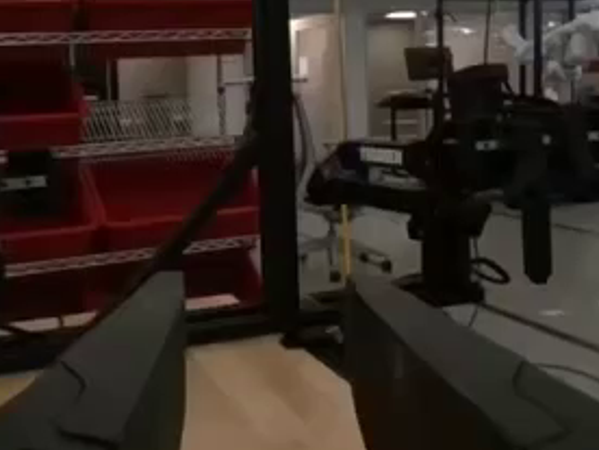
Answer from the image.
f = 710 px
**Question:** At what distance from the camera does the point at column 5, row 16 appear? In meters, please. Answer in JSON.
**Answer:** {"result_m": 1.820}

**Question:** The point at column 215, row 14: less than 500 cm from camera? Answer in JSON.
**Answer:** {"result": true}

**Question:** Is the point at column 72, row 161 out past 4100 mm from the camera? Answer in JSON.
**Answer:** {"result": false}

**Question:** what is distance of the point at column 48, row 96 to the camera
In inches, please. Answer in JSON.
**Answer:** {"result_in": 78.1}

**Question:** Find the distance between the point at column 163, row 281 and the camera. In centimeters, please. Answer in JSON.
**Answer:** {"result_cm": 9.9}

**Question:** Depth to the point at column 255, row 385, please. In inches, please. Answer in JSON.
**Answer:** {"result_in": 27.4}

